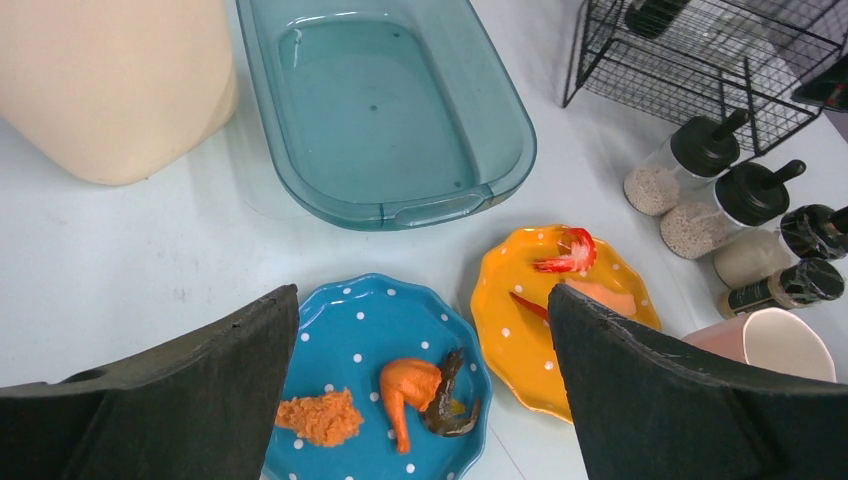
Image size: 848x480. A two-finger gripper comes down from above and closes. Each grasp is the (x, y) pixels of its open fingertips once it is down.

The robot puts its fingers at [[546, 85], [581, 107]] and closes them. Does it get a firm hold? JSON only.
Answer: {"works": false, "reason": "misses"}

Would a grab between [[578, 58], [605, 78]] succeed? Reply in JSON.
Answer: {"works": true}

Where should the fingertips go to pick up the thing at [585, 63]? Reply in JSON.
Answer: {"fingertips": [[574, 63], [598, 77]]}

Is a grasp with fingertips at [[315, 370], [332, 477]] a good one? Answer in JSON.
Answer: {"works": true}

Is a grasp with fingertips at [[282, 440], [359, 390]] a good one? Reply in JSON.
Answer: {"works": true}

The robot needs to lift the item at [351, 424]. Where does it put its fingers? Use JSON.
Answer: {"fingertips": [[321, 381], [331, 462]]}

